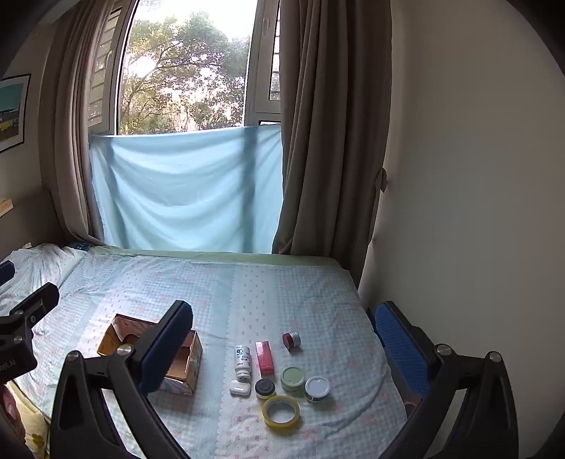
Looking through the camera, the surface at [422, 371] is about 6.1 centimeters away.
Measured from the camera, the surface at [323, 124] is 79.3 centimeters away.
The camera sees the surface at [348, 279] at a depth of 97.0 centimeters.
The depth of the surface at [226, 192] is 114.3 centimeters.
From the viewpoint of this photo, the surface at [243, 393] is 47.9 centimeters away.
Looking through the camera, the surface at [302, 221] is about 101.0 centimeters away.
